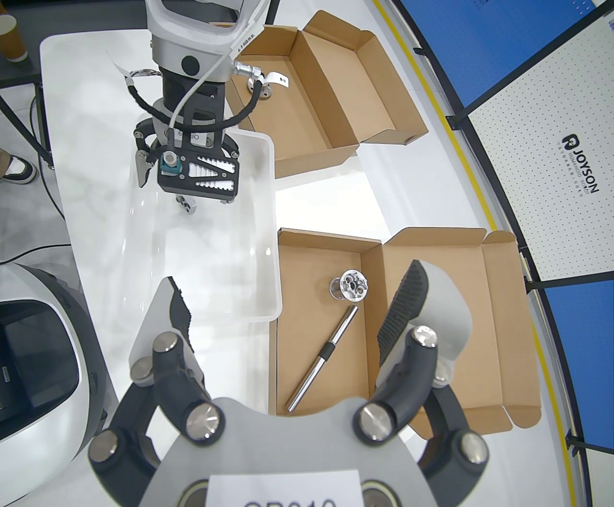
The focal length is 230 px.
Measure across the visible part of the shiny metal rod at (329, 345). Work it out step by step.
Physical span ≈ 21.4 cm
Endpoints: (287, 409), (356, 306)
Span in the image = √((356 − 287)² + (409 − 306)²) = 124 px
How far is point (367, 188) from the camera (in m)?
0.555
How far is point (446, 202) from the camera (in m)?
1.565
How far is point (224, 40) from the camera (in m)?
0.180
